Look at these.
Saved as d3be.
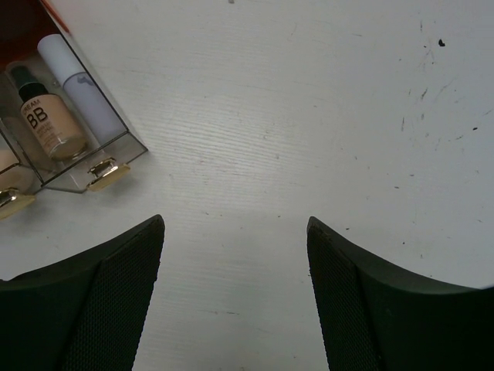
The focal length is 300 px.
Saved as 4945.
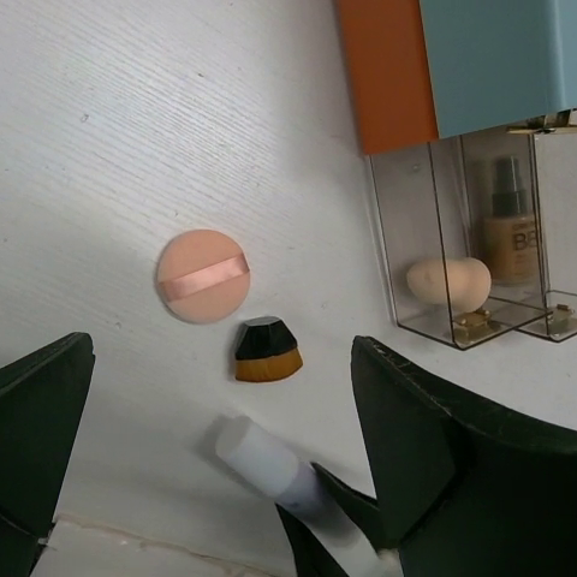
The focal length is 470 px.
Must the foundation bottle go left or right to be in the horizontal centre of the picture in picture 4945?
left
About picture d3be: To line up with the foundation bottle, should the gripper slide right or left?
left
